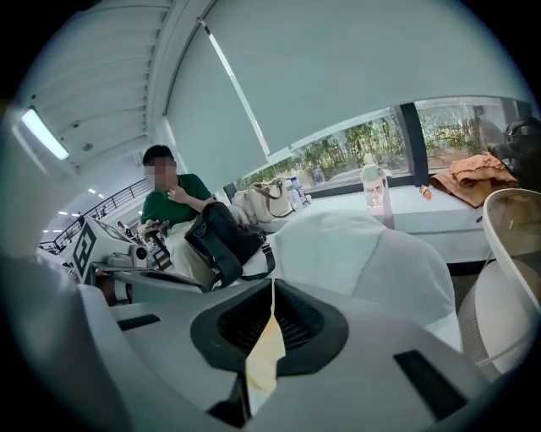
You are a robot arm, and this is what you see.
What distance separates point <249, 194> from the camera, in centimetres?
87.9 centimetres.
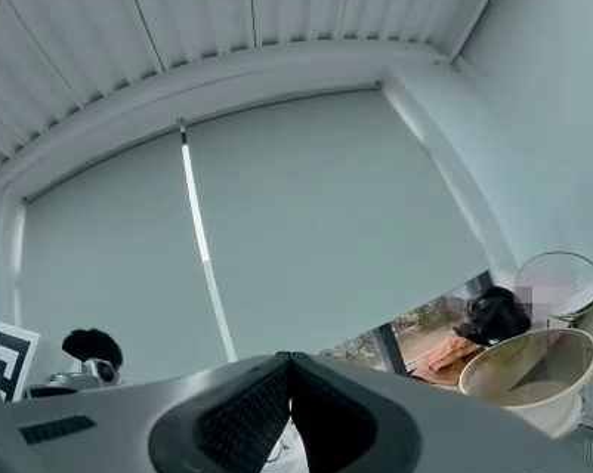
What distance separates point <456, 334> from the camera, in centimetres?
111.7 centimetres.
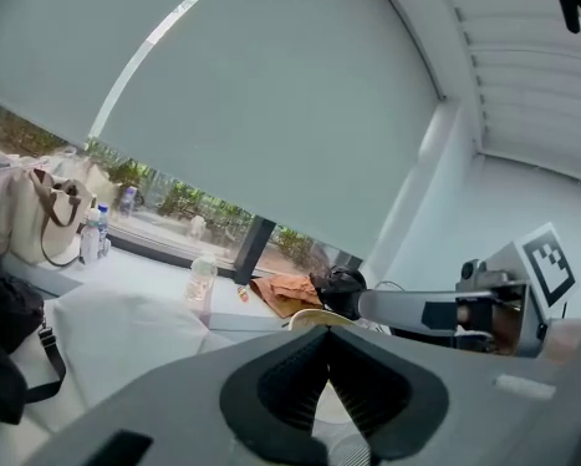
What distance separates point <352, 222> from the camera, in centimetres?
122.8 centimetres.
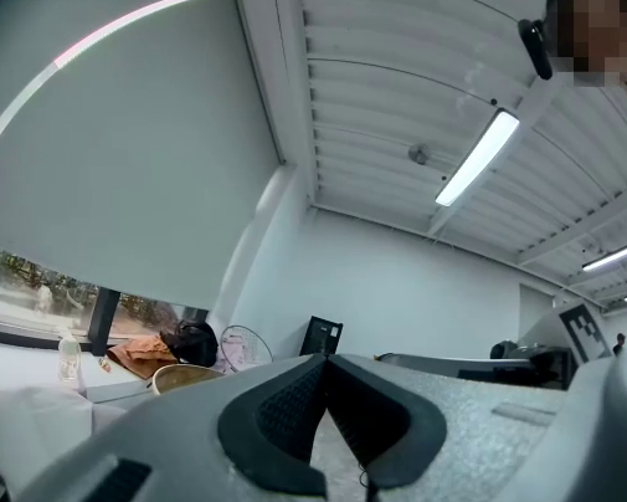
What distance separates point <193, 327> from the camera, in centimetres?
121.3 centimetres.
